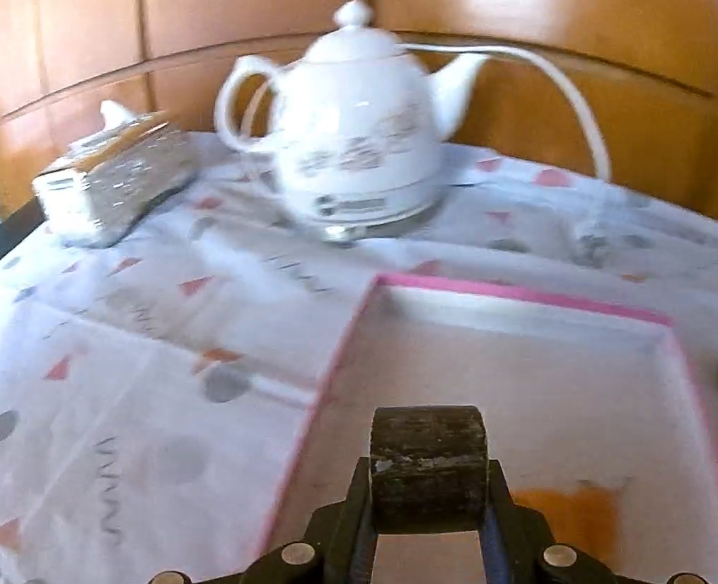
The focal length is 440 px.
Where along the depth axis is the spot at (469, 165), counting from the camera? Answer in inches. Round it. 17
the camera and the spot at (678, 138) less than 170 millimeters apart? No.
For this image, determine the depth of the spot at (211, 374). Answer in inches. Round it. 10
